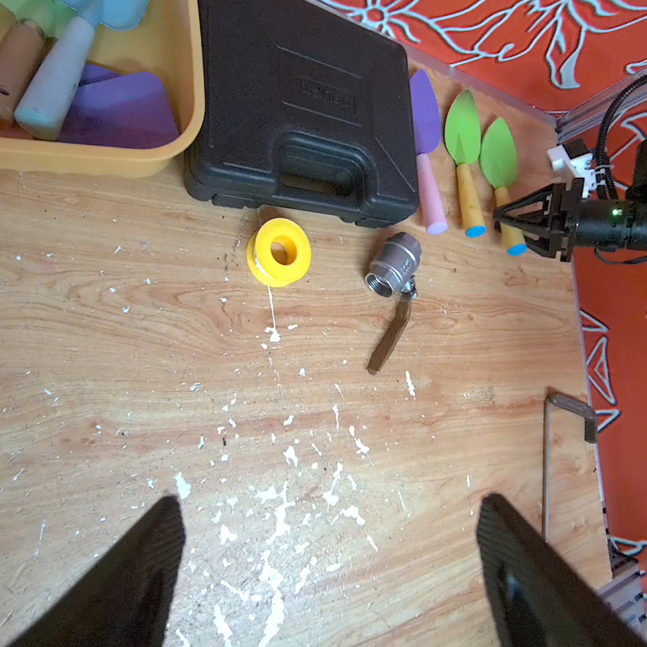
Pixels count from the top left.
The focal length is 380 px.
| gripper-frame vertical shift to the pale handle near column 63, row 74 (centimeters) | up by 10.2 |
